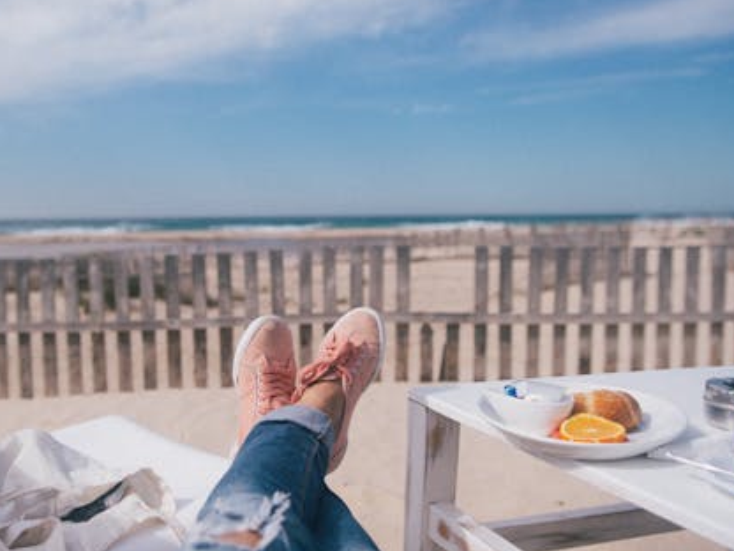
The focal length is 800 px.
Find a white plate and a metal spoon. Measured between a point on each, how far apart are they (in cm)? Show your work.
White plate: at (600, 451), depth ≈ 75.2 cm
Metal spoon: at (704, 467), depth ≈ 71.1 cm
Gap in the image plane ≈ 7.7 cm
Depth gap = 75.2 - 71.1 = 4.1 cm
Distance = sqrt(gap in the image plane^2 + depth gap^2) = sqrt(7.7^2 + 4.1^2) = 8.7 cm
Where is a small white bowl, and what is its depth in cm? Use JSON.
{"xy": [530, 405], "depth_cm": 79.8}
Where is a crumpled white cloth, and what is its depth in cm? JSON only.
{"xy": [43, 511], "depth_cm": 95.2}
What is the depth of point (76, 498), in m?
0.969
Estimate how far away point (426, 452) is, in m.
0.991
